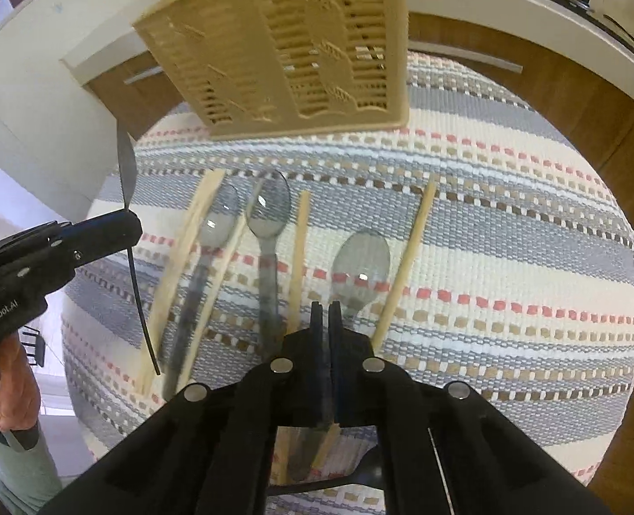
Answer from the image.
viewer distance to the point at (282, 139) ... 215 millimeters
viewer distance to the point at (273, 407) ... 67 millimeters
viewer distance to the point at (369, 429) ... 135 millimeters
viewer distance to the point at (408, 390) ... 69 millimeters
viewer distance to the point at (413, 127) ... 193 millimeters
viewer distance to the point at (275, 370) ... 80 millimeters
